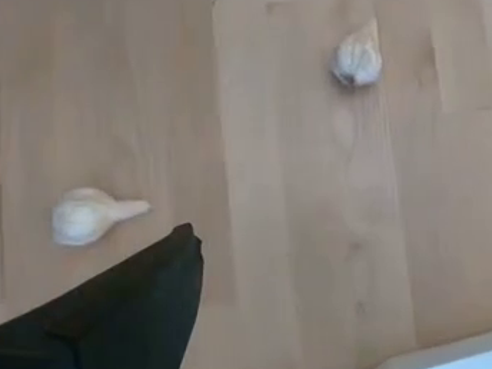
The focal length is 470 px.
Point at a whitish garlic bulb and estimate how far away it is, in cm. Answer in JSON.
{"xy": [89, 210], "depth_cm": 34.6}
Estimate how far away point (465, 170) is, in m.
0.39
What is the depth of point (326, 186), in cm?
38.6
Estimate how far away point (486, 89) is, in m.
0.40
